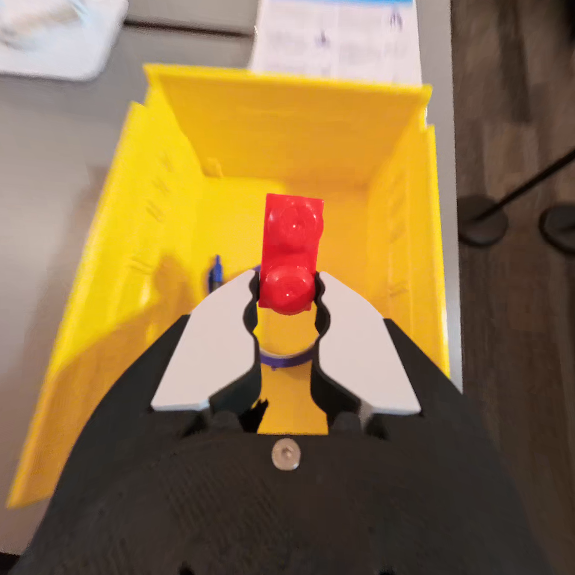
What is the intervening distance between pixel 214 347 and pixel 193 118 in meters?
0.22

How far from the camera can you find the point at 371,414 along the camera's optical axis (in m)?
0.06

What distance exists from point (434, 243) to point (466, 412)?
0.11 m

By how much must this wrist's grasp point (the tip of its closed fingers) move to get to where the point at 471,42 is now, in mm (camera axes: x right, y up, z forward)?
(985, 1302, 1143)

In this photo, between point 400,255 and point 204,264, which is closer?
point 400,255

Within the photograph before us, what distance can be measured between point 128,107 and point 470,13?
6.751ft

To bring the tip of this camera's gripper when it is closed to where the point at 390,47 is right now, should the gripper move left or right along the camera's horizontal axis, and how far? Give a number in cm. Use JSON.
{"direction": "right", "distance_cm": 13.7}

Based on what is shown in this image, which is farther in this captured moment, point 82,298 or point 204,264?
point 204,264

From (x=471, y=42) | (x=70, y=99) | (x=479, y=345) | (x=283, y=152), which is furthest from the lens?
(x=471, y=42)

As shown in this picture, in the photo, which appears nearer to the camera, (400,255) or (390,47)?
(400,255)

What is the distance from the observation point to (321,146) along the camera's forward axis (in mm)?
226

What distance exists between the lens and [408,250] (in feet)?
0.58

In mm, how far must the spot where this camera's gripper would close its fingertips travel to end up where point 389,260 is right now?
105

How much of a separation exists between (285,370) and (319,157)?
208 mm

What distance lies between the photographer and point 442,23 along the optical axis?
33.3 centimetres

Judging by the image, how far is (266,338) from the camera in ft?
0.76

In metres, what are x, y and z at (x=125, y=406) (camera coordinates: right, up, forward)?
(-0.042, -0.031, 0.062)

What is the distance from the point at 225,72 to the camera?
17.7 cm

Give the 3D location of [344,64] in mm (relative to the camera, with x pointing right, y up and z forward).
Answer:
(74, 290, 314)

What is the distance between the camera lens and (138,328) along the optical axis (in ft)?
0.62

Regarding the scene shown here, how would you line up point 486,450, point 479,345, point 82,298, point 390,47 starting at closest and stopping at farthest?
point 486,450 → point 82,298 → point 390,47 → point 479,345

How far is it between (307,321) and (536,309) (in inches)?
48.32

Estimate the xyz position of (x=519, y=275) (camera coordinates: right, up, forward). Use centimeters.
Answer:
(96.5, 5.2, 100.4)

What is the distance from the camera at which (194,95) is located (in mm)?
191

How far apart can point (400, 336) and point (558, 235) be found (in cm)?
145.4

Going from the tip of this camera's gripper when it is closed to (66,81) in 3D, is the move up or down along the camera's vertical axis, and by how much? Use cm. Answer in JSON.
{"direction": "up", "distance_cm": 25.4}

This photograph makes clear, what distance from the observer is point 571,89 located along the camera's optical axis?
121.6 cm
